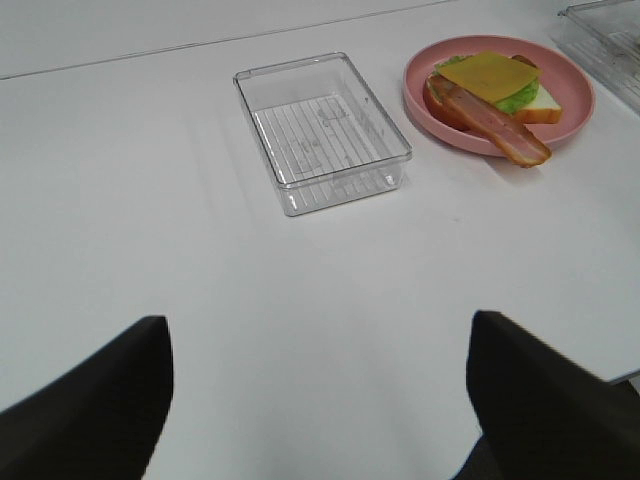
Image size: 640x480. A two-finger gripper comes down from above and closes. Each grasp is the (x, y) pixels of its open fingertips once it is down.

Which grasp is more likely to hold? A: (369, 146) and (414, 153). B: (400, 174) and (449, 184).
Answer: A

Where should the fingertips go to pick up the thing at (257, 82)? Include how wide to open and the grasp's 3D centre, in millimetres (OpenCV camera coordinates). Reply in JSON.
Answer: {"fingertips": [[248, 154], [273, 148]], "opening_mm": 27, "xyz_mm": [-60, -70, 519]}

